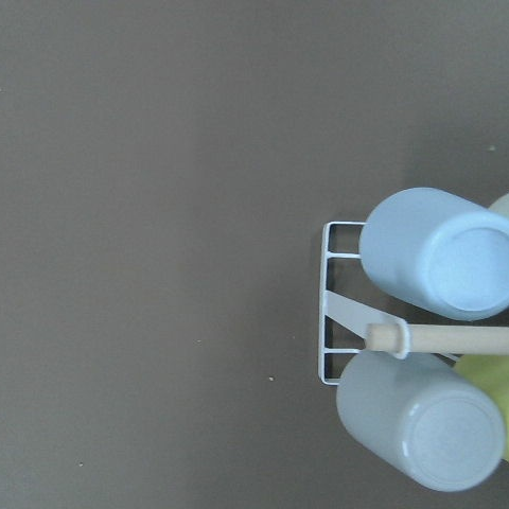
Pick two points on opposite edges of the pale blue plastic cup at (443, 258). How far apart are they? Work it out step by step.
Actual span ~ 6.2 cm
Edge pixels: (423, 309), (466, 201)
Span in the image = sqrt((466 - 423)**2 + (309 - 201)**2) = 116 px
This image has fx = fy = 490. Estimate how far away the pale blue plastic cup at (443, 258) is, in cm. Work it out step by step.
Depth = focal length * actual span / span in the image = 490 * 6.2 / 116 = 26.2 cm
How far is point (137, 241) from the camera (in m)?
0.414
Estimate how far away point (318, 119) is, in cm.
40.5
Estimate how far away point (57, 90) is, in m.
0.414
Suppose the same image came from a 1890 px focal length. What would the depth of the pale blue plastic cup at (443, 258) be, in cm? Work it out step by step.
Depth = focal length * actual span / span in the image = 1890 * 6.2 / 116 = 101.0 cm
